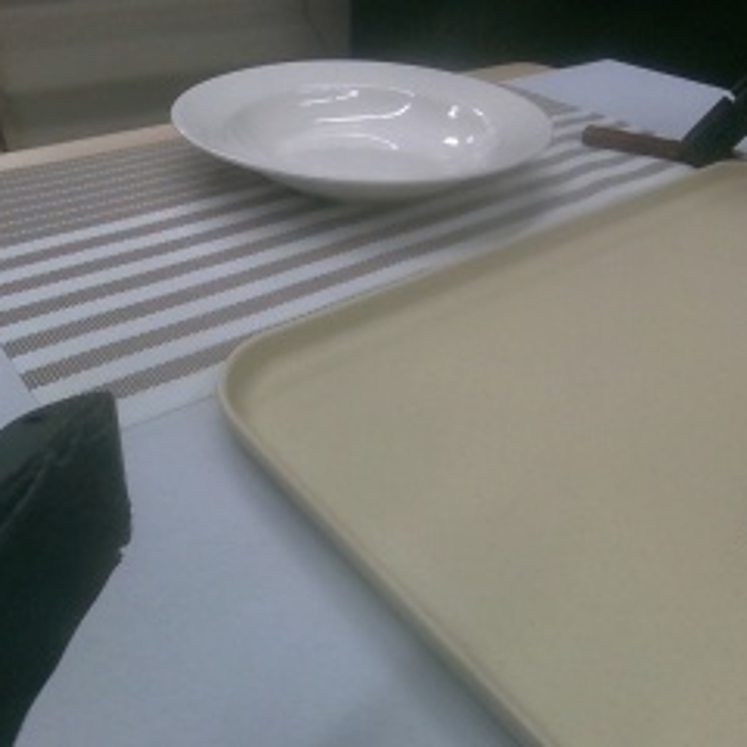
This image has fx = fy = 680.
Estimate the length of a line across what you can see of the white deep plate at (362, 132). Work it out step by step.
Actual size ~ 20.0 cm
Edges: (182, 130), (549, 130)
Size in the image = 549 - 182 = 367 px
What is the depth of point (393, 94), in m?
0.45
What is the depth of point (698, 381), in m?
0.25
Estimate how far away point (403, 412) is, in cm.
22.7
